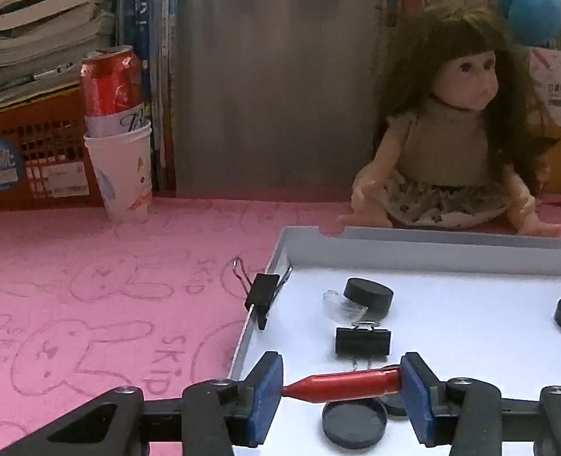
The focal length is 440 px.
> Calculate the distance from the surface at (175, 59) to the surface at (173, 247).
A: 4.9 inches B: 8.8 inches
B
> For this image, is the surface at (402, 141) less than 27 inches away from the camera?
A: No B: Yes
B
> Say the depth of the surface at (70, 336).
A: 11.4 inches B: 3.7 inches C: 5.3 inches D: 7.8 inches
A
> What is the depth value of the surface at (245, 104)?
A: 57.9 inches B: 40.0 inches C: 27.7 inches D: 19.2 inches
D
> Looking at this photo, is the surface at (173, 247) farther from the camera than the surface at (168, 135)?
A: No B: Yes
A
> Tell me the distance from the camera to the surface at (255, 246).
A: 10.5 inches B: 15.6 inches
B
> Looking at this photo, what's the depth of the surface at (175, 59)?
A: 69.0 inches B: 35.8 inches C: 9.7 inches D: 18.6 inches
D
